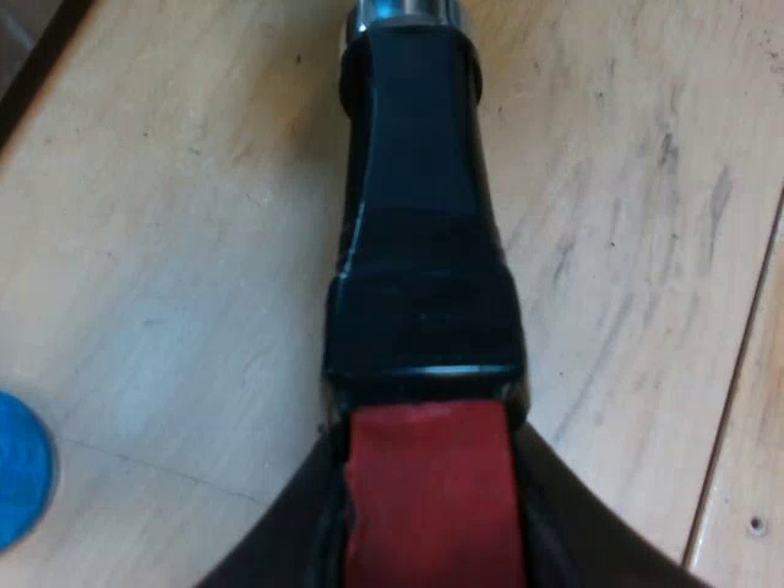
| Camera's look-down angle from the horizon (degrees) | 71 |
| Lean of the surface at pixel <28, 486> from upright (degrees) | 52 |
